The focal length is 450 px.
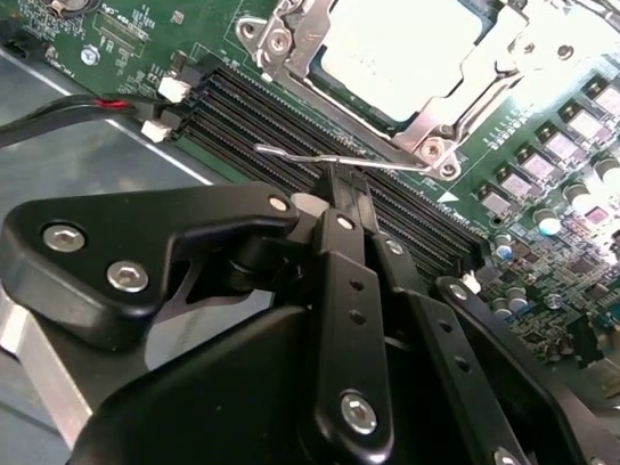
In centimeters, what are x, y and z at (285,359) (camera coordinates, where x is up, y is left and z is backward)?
(-2.1, 0.4, -7.7)

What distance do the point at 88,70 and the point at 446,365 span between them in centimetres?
18.2

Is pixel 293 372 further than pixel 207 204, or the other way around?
pixel 207 204

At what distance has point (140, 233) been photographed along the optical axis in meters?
0.082

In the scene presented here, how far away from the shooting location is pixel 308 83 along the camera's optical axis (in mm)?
165

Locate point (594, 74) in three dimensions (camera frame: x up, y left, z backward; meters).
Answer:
(0.053, -0.095, -0.150)

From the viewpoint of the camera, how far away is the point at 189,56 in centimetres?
17.4

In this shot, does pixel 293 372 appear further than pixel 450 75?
No

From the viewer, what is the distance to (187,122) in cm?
18.1

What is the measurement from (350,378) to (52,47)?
189mm

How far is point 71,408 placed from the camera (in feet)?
0.208

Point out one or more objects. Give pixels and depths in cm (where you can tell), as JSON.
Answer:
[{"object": "thin wire lever", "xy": [295, 158]}, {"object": "lowered cpu cover", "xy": [306, 21], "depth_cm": 15.1}]

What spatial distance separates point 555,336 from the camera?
222mm

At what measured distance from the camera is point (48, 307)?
2.67 inches

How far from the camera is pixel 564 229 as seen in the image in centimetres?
18.6

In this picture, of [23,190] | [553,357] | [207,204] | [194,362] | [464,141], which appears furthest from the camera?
[553,357]

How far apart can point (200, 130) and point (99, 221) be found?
4.53 inches

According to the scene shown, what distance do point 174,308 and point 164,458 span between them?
48 mm
